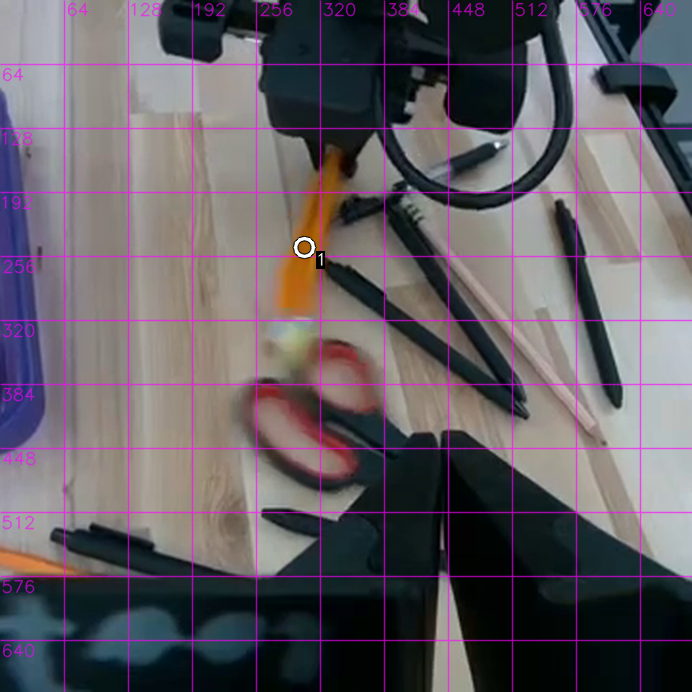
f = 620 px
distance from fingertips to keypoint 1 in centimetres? My estimate: 26.1 centimeters.
